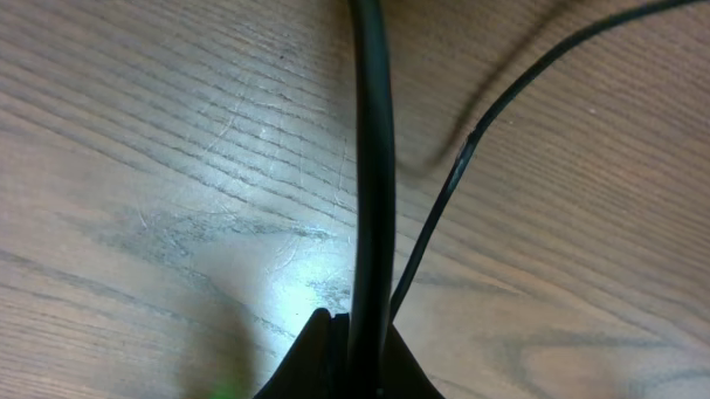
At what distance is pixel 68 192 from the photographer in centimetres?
17.0

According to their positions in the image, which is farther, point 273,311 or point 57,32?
point 273,311

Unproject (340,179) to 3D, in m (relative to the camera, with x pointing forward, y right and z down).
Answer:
(0.175, -0.007, -0.009)

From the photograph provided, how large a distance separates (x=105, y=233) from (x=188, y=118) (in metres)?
0.073

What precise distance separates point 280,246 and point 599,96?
160 mm

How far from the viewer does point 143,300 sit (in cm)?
19.7

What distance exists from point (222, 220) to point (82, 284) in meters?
0.084

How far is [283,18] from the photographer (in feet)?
0.477

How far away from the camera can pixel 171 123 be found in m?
0.160

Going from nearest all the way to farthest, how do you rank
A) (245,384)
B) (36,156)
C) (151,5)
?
(151,5) → (36,156) → (245,384)

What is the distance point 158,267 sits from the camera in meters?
0.189

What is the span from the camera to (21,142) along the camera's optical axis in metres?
0.159

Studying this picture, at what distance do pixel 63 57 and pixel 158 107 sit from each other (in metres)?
0.039

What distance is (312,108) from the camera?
160 millimetres

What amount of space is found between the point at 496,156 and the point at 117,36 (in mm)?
165

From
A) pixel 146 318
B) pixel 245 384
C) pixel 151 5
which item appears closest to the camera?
pixel 151 5

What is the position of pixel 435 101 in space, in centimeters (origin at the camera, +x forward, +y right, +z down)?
(16.2, 3.4, -4.2)

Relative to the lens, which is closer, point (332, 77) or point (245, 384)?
point (332, 77)

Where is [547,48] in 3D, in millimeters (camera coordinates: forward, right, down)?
(156, 79, -62)

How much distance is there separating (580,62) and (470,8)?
0.053 meters

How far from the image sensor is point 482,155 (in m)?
0.173

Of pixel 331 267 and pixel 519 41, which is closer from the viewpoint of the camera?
pixel 519 41

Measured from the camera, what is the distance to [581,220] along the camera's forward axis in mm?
191
